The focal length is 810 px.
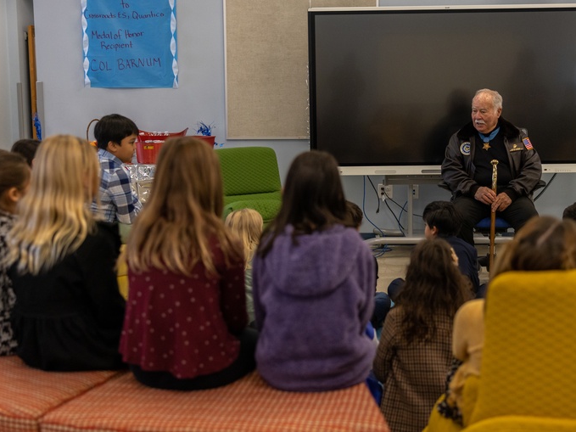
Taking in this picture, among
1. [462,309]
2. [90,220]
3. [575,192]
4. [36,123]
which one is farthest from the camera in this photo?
[36,123]

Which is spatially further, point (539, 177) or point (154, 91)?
point (154, 91)

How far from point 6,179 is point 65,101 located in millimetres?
3778

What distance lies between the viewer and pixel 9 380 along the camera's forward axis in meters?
2.24

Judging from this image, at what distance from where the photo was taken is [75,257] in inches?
86.6

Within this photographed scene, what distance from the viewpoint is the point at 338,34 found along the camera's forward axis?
525cm

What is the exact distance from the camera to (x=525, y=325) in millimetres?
1659

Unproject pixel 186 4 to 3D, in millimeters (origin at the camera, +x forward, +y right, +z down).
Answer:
(5773, -719, -1496)

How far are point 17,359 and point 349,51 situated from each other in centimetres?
344

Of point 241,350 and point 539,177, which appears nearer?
point 241,350

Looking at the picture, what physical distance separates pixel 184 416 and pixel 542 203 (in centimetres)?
432

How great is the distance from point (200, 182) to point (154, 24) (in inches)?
156

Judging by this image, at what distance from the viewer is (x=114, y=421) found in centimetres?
197

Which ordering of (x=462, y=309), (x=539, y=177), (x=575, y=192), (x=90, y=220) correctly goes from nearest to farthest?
(x=462, y=309) → (x=90, y=220) → (x=539, y=177) → (x=575, y=192)

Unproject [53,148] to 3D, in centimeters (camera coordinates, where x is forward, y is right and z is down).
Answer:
(225, -64, -18)

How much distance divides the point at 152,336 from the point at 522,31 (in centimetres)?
391

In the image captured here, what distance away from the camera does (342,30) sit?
207 inches

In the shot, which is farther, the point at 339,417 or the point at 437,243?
the point at 437,243

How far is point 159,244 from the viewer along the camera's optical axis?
79.9 inches

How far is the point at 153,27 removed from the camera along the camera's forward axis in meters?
5.78

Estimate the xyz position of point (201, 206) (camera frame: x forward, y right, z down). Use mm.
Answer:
(2102, -223, -24)

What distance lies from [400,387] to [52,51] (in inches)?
173

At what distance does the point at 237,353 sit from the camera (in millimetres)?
2186
